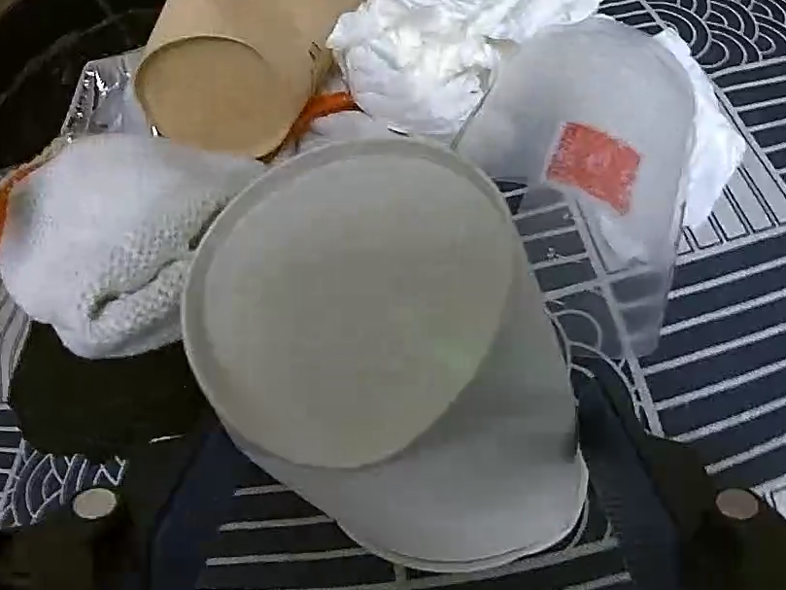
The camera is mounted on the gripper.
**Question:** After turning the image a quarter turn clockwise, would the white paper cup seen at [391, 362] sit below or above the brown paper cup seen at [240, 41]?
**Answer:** below

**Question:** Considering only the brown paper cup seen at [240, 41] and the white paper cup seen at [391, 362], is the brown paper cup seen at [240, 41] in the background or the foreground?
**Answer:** the background

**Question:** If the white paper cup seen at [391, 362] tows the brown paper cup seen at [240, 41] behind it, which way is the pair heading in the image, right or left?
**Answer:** right

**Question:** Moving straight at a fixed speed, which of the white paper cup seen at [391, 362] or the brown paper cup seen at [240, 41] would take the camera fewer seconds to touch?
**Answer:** the white paper cup

